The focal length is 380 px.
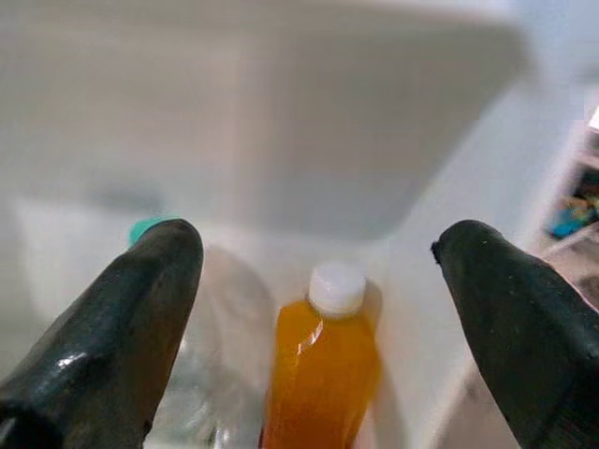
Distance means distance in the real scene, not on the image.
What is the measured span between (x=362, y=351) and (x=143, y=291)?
173 millimetres

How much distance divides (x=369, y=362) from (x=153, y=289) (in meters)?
0.18

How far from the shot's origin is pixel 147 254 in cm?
7.5

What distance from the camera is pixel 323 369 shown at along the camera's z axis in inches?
8.50

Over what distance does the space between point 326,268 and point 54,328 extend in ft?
0.52

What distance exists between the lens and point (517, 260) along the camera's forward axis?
3.00 inches

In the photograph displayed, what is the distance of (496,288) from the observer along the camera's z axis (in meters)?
0.08

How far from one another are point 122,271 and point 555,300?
0.08 metres

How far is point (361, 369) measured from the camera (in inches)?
8.55

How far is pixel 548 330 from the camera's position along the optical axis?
6.2 centimetres

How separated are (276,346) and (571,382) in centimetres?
18.6

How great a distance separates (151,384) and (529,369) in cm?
6.7

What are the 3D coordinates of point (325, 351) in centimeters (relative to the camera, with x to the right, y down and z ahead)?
(1.4, 7.3, 21.2)

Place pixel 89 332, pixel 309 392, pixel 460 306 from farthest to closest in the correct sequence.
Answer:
1. pixel 309 392
2. pixel 460 306
3. pixel 89 332

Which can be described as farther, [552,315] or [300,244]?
[300,244]

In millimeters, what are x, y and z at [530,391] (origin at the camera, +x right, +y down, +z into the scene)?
(40, 30, 66)

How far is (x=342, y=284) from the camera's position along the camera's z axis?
20.6 centimetres

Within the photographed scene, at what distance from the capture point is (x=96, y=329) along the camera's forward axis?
0.191ft

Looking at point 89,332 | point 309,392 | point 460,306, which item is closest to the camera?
point 89,332

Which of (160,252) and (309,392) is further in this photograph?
(309,392)

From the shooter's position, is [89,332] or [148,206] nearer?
[89,332]

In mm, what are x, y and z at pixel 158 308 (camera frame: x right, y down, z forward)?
(-26, 16, 70)

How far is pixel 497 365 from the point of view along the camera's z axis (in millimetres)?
76
